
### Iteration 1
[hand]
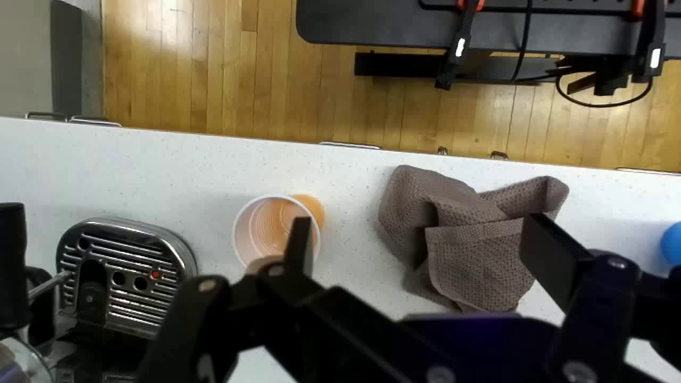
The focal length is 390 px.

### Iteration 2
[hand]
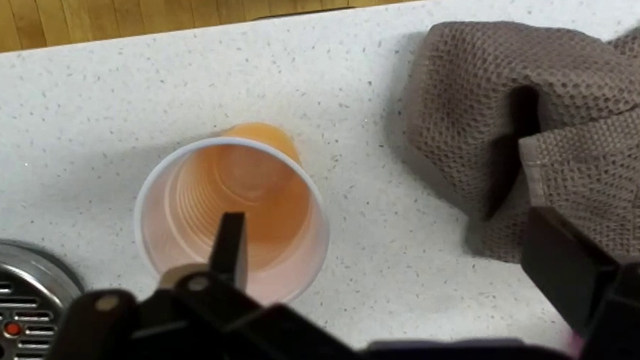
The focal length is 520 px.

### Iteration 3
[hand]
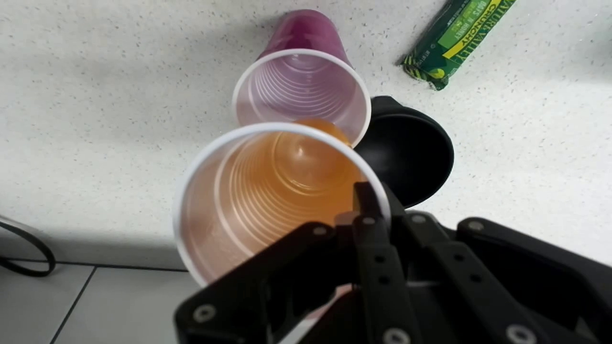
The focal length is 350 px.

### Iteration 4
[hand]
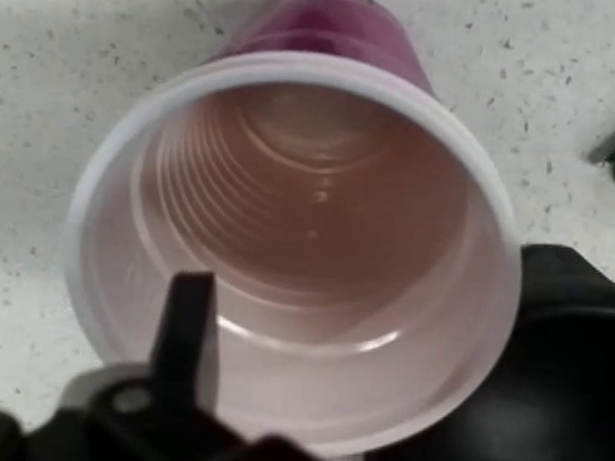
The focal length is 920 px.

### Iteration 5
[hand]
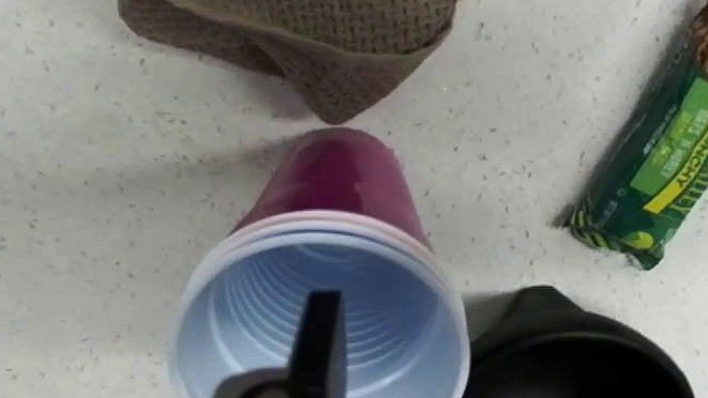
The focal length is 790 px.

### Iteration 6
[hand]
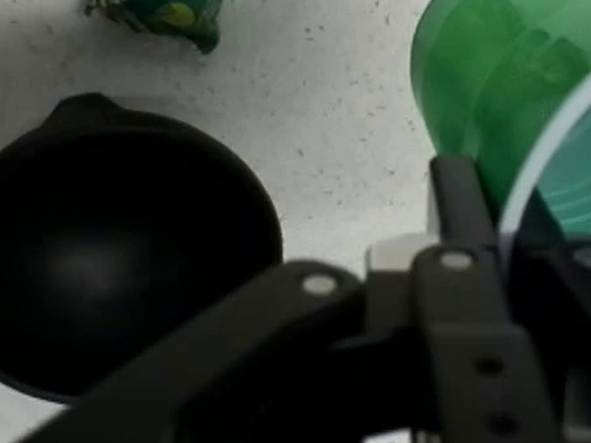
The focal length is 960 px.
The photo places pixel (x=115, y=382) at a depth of 10.8 centimeters.
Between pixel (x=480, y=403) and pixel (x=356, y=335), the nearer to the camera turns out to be pixel (x=480, y=403).
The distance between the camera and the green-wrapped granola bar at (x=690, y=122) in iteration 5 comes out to 31.6 centimeters.
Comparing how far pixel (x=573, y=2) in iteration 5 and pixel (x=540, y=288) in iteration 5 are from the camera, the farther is pixel (x=540, y=288) in iteration 5.
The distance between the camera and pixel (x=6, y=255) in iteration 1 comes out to 31.7 centimeters.
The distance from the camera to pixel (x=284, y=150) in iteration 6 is 41.3 centimeters.
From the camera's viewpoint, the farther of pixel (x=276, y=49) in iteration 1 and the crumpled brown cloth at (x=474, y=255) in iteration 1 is pixel (x=276, y=49) in iteration 1.
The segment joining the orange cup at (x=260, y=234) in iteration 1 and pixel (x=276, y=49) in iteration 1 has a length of 108.7 centimeters.
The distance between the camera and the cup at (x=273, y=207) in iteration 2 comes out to 34.5 centimeters.
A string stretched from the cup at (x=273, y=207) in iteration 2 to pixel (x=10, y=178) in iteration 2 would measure 18.5 centimeters.
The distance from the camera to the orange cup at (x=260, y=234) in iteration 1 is 45.2 centimeters.
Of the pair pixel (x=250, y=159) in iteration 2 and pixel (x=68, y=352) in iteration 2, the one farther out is pixel (x=250, y=159) in iteration 2.
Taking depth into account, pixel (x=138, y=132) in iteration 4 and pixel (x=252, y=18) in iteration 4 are 12.8 centimeters apart.
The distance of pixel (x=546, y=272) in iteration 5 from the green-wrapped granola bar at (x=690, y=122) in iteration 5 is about 10.2 centimeters.
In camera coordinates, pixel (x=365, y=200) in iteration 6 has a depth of 43.7 centimeters.
